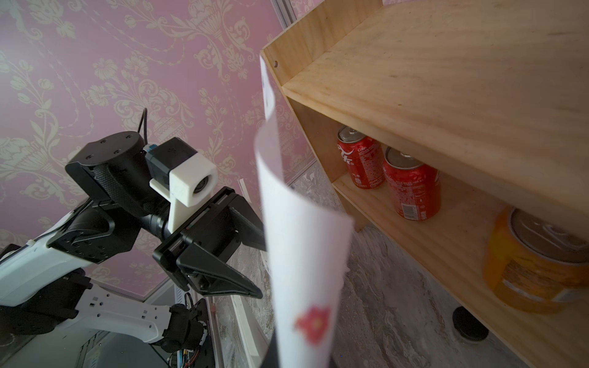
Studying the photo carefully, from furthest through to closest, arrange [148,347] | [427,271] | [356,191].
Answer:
[148,347] → [356,191] → [427,271]

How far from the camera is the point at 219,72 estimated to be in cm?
62.4

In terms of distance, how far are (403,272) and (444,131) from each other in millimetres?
441

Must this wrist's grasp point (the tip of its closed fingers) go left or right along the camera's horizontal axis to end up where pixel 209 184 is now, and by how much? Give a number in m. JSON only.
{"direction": "left", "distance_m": 0.078}

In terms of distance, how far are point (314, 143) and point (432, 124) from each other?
249 millimetres

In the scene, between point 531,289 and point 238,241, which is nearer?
point 531,289

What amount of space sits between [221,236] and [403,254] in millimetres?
443

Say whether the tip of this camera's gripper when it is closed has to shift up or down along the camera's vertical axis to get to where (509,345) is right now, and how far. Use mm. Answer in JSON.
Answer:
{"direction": "down", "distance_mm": 104}

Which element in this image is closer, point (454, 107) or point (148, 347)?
point (454, 107)

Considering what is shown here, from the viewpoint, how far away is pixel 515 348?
0.202 m

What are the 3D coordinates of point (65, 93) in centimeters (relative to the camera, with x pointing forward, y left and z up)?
(49.7, 55.3, 19.6)

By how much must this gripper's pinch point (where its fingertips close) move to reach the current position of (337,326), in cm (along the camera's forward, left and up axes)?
(35.6, -9.2, -24.7)

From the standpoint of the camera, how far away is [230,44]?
1.995 feet

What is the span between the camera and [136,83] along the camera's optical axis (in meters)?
0.548

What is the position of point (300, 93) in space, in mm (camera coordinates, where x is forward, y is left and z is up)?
(261, -7, 103)

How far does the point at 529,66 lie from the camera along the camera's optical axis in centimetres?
12.9

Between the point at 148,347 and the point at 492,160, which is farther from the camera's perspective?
the point at 148,347

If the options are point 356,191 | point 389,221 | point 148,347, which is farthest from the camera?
point 148,347

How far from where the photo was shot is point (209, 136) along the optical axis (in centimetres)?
69.0

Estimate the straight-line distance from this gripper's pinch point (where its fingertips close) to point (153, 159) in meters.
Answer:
0.142

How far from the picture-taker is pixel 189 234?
8.09 inches

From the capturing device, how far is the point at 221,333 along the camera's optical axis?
0.584 metres

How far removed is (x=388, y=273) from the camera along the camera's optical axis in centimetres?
48.6

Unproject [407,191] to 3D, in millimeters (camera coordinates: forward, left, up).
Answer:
(264, -143, -13)

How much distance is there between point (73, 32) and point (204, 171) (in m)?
0.594

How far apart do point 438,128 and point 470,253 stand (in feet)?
0.716

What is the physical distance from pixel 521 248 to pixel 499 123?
10.9 centimetres
